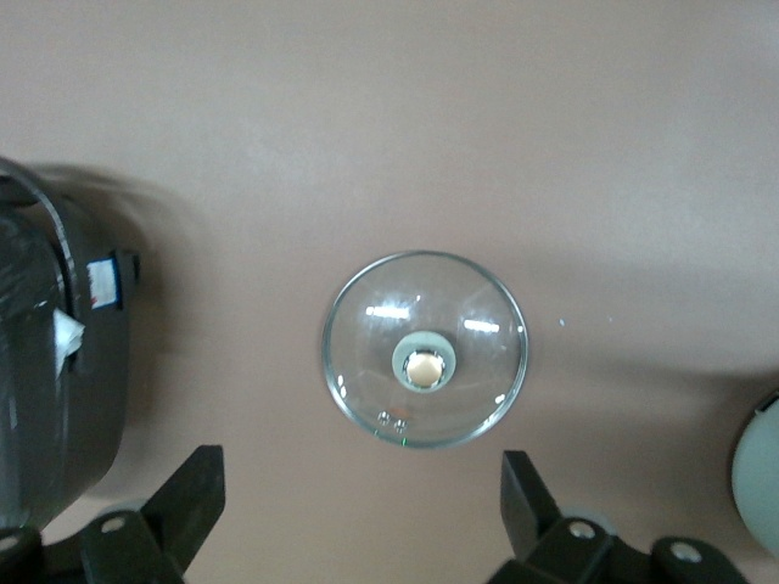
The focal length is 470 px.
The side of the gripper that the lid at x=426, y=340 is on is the right.
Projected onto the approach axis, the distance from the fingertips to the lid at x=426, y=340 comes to 353 millimetres.
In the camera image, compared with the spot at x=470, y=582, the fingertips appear higher.
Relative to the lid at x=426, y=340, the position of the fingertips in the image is lower.
